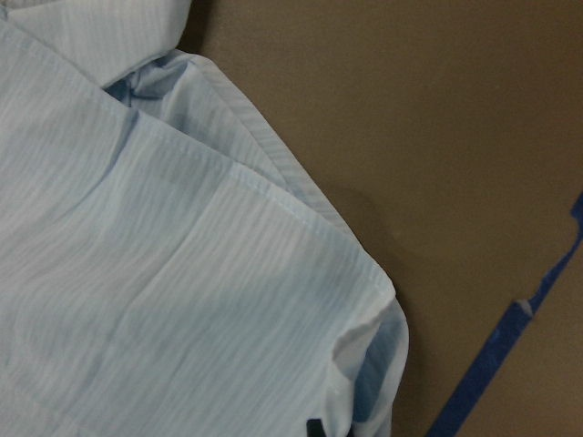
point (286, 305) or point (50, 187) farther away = point (50, 187)
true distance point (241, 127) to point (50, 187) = 10.4 cm
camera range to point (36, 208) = 21.2 cm
